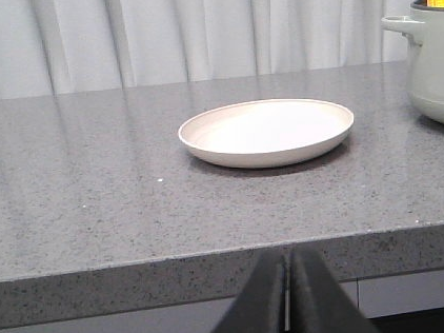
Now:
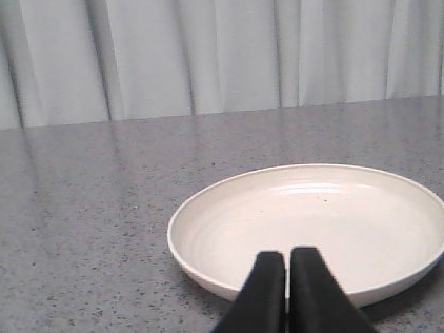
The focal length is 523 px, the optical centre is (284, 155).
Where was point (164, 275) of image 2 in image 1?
[177, 160]
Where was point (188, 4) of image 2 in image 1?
out of view
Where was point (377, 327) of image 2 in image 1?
[303, 172]
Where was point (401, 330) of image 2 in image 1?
[316, 172]
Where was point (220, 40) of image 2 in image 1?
[208, 22]
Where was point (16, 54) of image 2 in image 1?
[49, 37]
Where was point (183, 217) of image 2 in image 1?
[188, 128]
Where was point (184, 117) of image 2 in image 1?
[182, 83]
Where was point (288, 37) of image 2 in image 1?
[261, 19]
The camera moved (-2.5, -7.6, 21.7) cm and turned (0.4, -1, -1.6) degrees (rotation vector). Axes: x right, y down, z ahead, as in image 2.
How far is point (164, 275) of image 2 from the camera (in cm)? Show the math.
Match in image 1: (177, 160)
Lens distortion: small
Corrected for the turn = (177, 160) rotated by (-0.4, 1, 1.6) degrees = (186, 161)
Shift in y = 161 - 275 = -114 px
Pixels from centre = 161 - 155 = 6 px
Depth = (focal length * move down - pixels from centre * move ahead) / shift = (523 * (-7.6) - 6 * 21.7) / (-114) = (-3974.8 - 130.2) / (-114) = -4105 / (-114) = 36.0 cm
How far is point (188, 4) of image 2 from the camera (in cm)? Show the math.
Match in image 1: out of view, so can't triangulate
Depth by eye: about 73.4 cm
